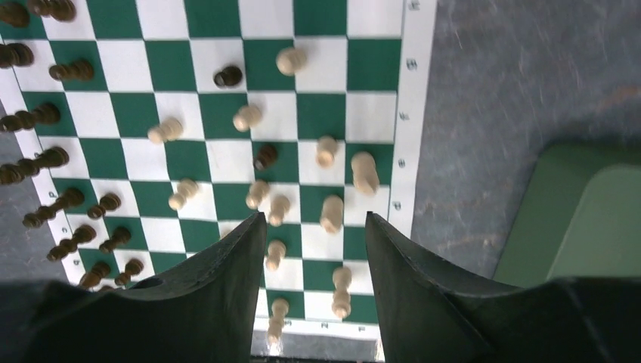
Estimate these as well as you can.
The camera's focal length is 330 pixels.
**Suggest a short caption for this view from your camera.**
Gripper above a chess game

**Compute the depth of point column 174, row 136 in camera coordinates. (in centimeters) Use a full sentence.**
Looking through the camera, point column 174, row 136 is about 25.3 centimeters away.

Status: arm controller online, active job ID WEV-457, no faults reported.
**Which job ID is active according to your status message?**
The active job ID is WEV-457.

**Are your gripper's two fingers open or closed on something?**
Open, holding nothing

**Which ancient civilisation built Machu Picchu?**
The Inca

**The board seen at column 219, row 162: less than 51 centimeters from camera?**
Yes

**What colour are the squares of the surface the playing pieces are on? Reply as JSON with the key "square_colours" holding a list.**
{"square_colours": ["green", "white"]}

